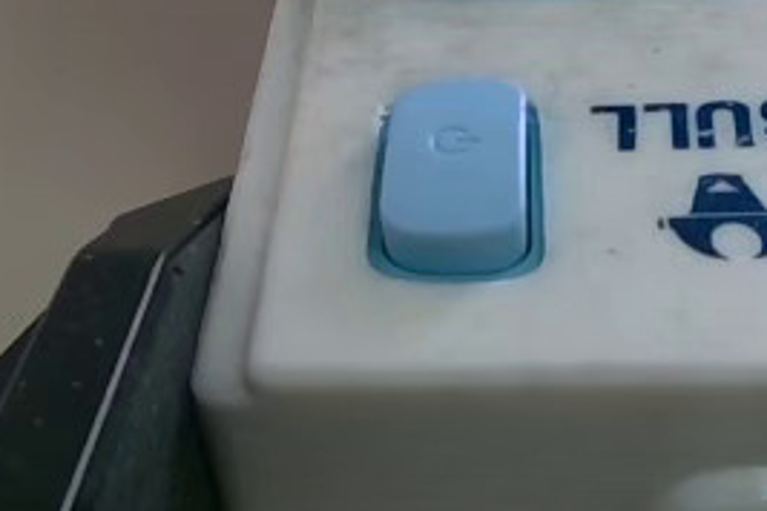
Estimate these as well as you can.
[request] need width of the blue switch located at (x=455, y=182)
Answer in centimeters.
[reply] 1.3 centimeters.
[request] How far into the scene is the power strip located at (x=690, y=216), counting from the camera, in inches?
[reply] 3.4 inches.
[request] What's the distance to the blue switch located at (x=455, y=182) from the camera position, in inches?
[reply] 3.3 inches.
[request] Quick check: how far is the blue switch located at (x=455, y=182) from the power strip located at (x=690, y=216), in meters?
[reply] 0.018 meters.
